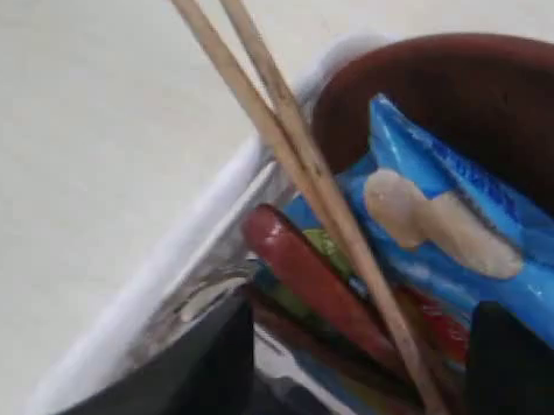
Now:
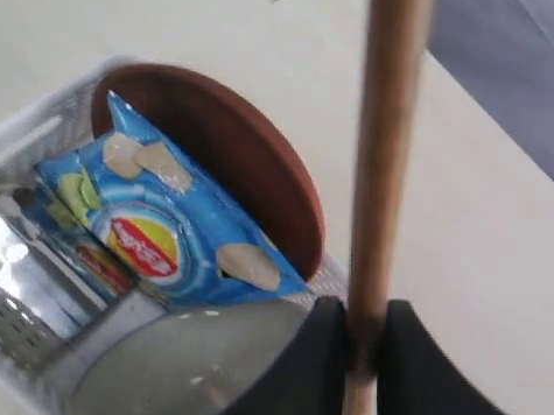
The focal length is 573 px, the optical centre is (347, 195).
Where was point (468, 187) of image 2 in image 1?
out of view
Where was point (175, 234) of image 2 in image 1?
hidden
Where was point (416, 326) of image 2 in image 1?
on the gripper
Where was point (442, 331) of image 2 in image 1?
out of view
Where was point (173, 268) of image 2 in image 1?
hidden
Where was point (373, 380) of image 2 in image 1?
on the gripper
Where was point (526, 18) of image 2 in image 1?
out of view
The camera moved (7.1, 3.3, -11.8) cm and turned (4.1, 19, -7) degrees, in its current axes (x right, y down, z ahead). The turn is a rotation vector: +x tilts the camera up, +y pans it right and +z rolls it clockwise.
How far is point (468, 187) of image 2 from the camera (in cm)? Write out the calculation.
Same point in image 1: out of view, so can't triangulate
Estimated depth: about 49.5 cm
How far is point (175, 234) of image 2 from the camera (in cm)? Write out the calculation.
Same point in image 1: hidden, so can't triangulate
Estimated depth: about 28.3 cm
